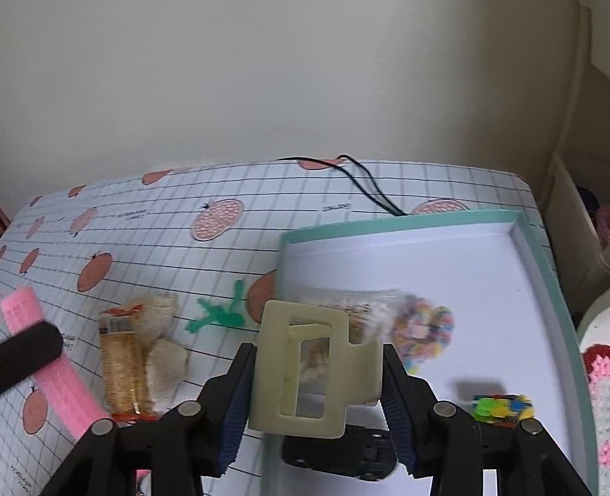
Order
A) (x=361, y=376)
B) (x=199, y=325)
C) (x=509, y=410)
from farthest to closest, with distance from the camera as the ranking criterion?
(x=199, y=325), (x=509, y=410), (x=361, y=376)

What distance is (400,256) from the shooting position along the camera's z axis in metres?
0.262

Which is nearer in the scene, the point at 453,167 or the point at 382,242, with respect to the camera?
the point at 382,242

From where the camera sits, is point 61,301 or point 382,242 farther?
point 61,301

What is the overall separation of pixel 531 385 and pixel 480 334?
6.1cm

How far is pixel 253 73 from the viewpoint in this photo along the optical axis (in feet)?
1.261

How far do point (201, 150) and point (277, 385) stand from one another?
50.4 cm

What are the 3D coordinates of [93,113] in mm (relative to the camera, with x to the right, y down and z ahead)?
(-443, -290, 480)

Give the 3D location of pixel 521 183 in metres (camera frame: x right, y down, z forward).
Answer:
(0.264, -0.084, 0.301)

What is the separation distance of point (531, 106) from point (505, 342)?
32.6 cm

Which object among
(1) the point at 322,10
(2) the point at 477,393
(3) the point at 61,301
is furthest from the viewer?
(3) the point at 61,301

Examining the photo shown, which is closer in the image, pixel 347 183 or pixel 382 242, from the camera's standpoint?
pixel 382 242

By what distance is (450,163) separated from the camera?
16.27 inches

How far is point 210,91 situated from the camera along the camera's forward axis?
41.8 cm

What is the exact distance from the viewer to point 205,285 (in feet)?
0.966

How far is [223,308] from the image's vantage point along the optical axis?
0.272 m

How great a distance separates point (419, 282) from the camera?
242mm

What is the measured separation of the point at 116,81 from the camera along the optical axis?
41.8 cm

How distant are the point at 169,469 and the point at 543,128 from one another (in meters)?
0.503

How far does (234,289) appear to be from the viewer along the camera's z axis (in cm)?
28.4

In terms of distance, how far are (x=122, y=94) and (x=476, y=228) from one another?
594mm

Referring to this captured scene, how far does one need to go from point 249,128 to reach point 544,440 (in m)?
0.501

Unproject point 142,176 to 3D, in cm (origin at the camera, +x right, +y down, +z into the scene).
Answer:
(-29.2, -13.3, 48.3)
